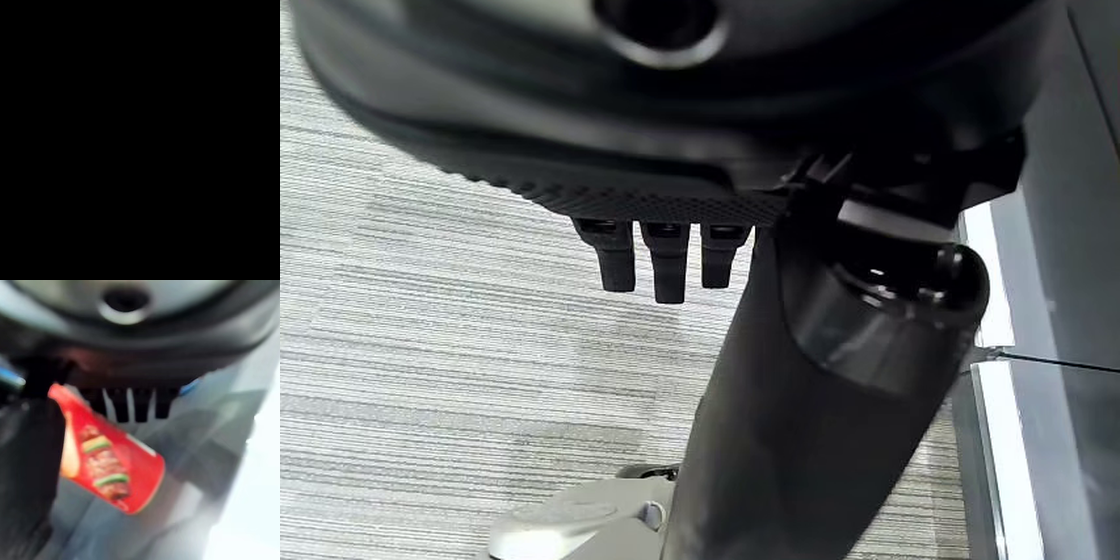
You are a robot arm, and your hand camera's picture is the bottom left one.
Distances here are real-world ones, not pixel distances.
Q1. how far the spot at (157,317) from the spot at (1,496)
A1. They're about 8 cm apart.

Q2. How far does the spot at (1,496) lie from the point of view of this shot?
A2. The camera is 6 cm from the spot at (1,496).

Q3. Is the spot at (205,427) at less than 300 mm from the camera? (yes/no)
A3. Yes.

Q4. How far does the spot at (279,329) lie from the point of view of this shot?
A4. 12 cm or so.

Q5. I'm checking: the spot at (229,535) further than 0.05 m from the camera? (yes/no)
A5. Yes.

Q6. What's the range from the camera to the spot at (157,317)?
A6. Roughly 5 cm from the viewpoint.

